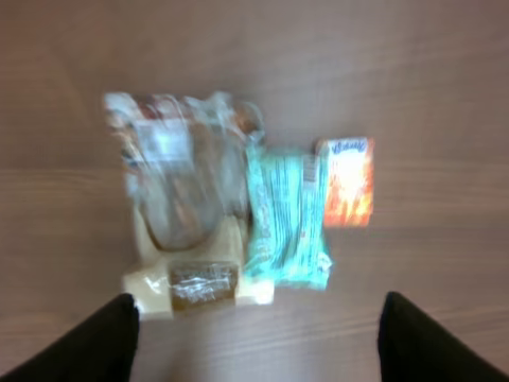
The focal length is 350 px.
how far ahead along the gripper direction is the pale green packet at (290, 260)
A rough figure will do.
182 millimeters
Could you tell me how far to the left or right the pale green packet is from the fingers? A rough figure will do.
right by 44 millimeters
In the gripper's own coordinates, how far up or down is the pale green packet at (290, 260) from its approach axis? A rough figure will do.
down by 120 millimeters
